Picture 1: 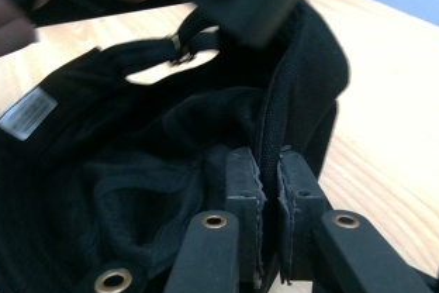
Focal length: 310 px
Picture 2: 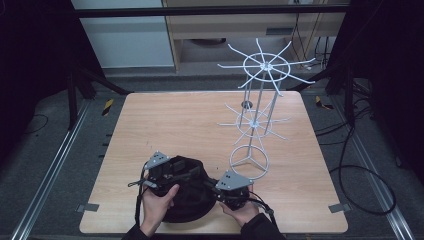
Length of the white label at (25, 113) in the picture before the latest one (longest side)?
31 mm
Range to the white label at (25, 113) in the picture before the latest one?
179 mm
